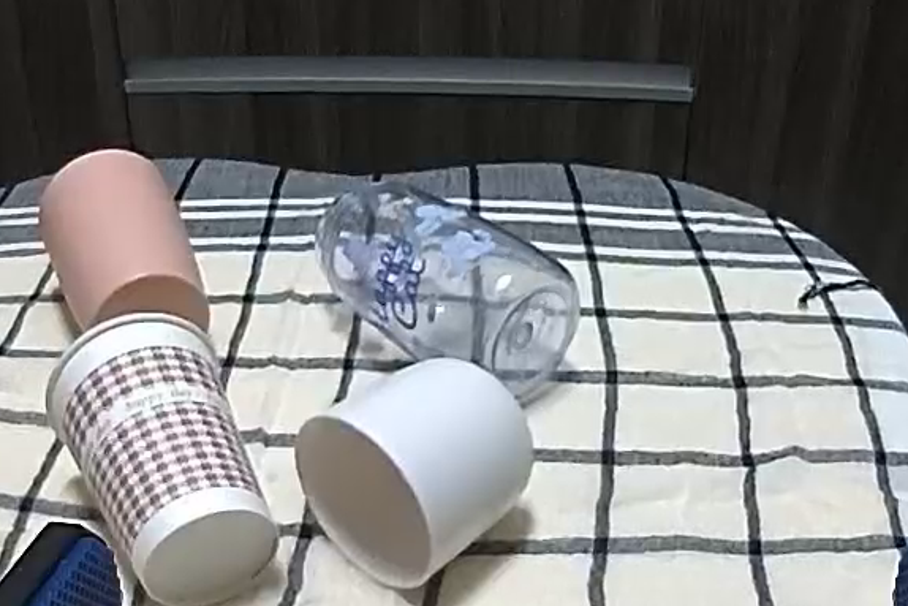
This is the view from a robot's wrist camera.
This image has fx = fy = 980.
(1) If the pink cup at (109,222) slides right in the image, does the sideways gap between it and the white cup at (426,451) get smaller?
Solution: yes
(2) If the image were flipped horizontally, which would be further left, the white cup at (426,451) or the pink cup at (109,222)?
Solution: the white cup
